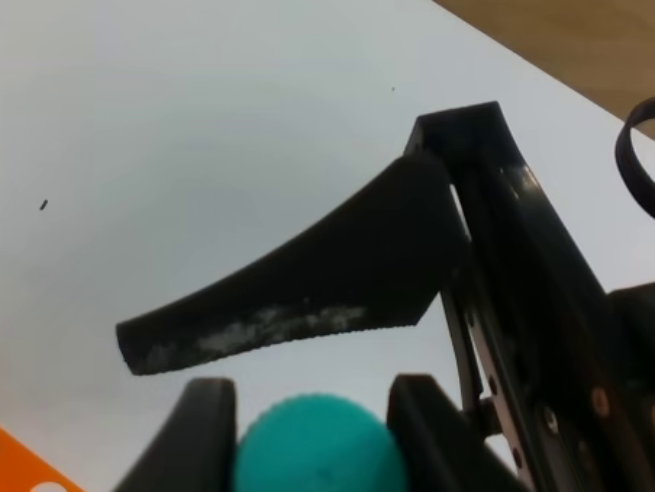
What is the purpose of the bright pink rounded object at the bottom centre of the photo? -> The rounded object at the bottom centre is teal rather than pink, and its purpose cannot be determined from the photo.
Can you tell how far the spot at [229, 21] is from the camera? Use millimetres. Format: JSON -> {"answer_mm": 539}
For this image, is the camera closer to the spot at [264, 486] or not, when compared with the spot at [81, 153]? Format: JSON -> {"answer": true}
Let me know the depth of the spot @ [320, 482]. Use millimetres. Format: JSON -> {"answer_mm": 96}
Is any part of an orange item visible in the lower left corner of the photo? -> Yes, in the lower left corner.
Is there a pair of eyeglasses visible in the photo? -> No, there is no pair of eyeglasses in view.
